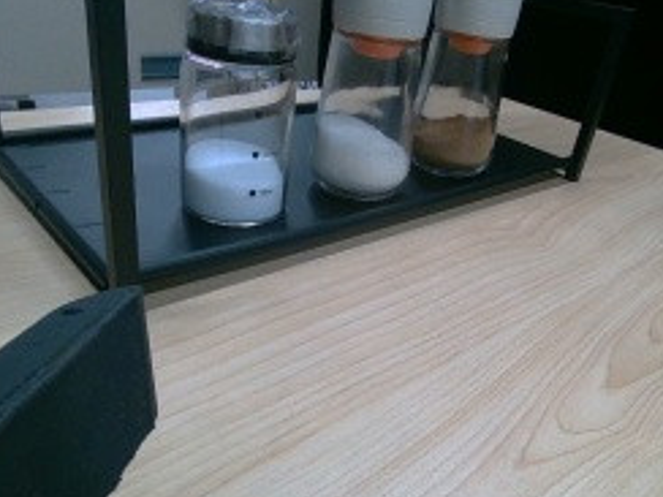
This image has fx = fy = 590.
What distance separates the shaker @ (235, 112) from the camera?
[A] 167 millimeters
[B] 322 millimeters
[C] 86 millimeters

[B]

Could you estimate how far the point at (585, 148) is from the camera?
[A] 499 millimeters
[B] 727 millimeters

[A]

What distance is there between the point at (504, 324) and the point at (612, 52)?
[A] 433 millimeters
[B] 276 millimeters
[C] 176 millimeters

[B]

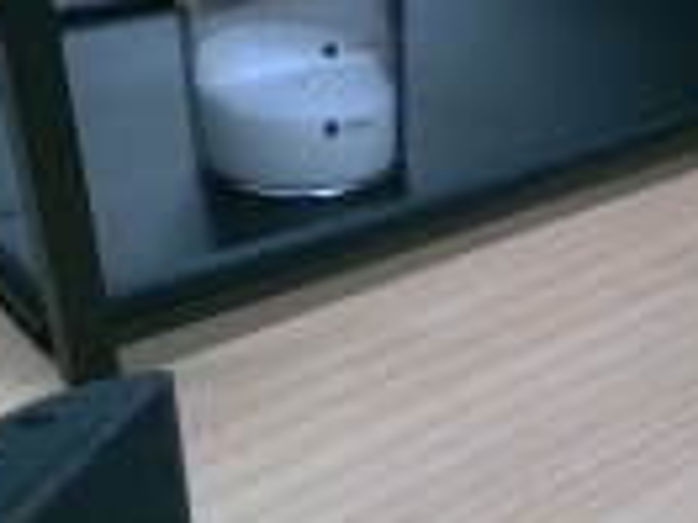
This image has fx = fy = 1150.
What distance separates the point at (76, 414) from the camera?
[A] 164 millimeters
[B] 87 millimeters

[B]

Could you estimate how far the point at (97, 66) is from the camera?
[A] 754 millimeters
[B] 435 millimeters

[B]

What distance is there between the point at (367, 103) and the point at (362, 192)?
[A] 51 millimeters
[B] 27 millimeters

[B]

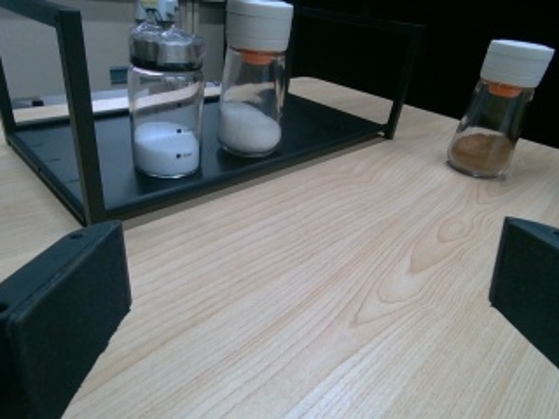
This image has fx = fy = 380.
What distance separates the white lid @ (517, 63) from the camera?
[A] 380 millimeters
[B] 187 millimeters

[A]

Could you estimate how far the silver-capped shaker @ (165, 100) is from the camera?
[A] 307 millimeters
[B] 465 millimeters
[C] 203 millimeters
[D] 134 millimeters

[A]

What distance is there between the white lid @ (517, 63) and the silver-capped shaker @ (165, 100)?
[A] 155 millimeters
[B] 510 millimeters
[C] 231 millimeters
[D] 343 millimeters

[D]

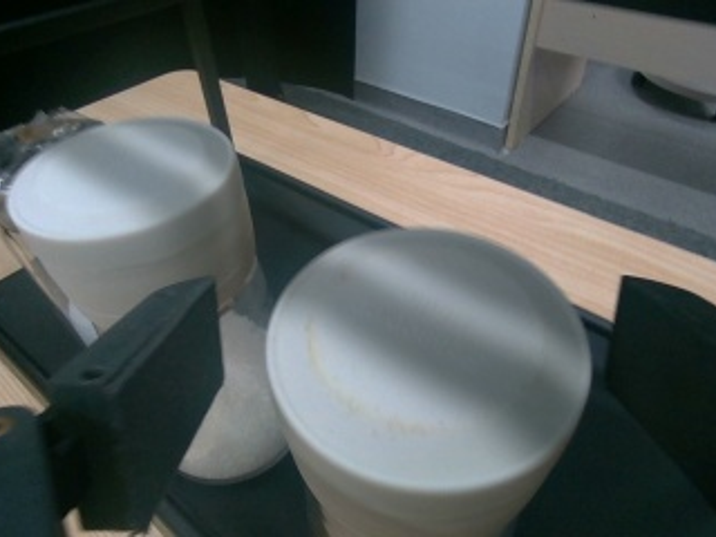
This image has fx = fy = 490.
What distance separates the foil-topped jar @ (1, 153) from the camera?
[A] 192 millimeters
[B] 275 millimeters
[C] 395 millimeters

[A]

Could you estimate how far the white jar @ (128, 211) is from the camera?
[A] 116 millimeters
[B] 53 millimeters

[A]

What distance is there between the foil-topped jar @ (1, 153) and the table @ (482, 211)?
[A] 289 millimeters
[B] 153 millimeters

[A]

